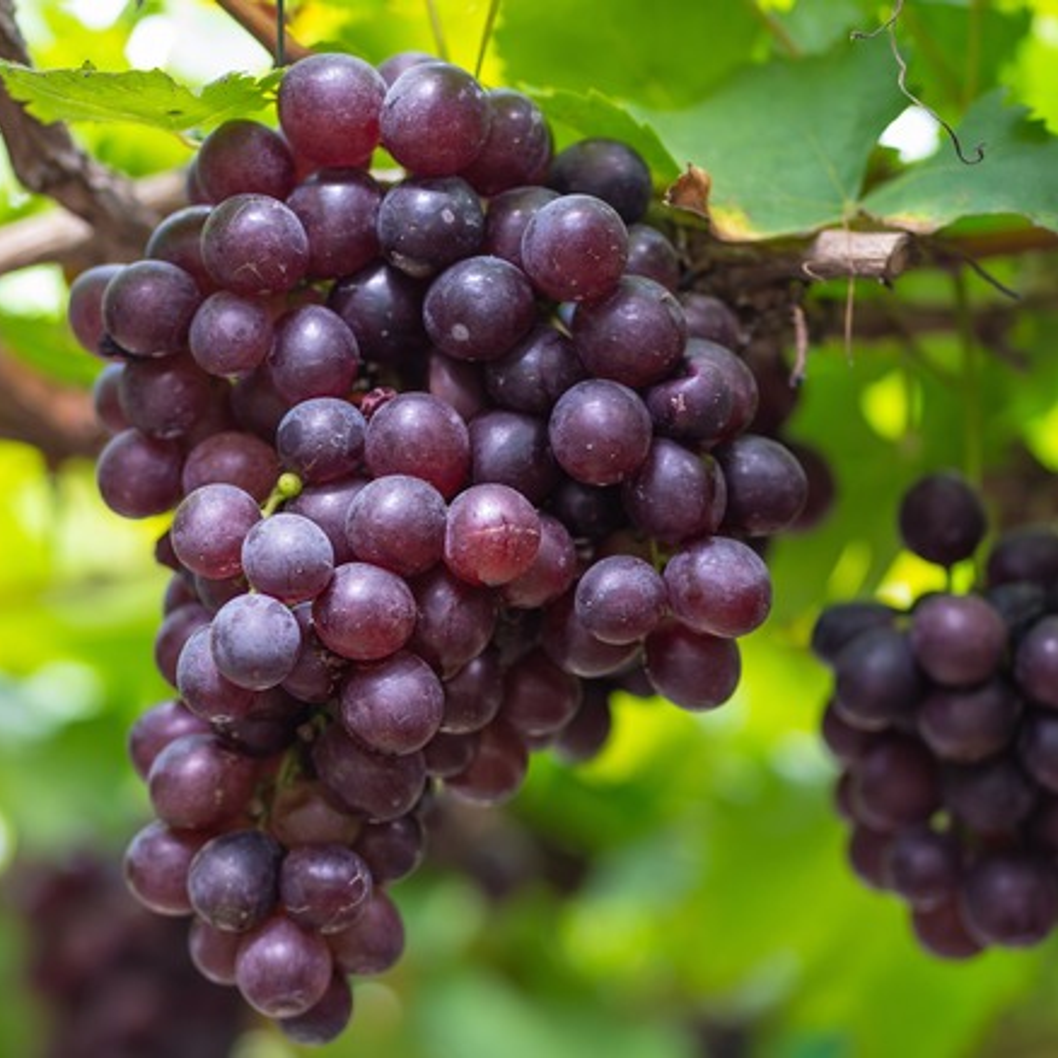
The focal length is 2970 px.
- How long is the grape bunch at (404, 496) from one end to the other? No need to be exact.
- Maybe 191 millimetres.
- The grape bunch at (404, 496) width? No need to be exact.
- The grape bunch at (404, 496): about 135 millimetres.
- how far away is the green leaf at (131, 95) from the camera in this shot
No need to be exact.
- The green leaf at (131, 95) sits about 596 millimetres away.
- Compute the norm of the vector from the grape bunch at (404, 496) to the green leaf at (131, 95). No need to be exact.
- Roughly 102 millimetres.
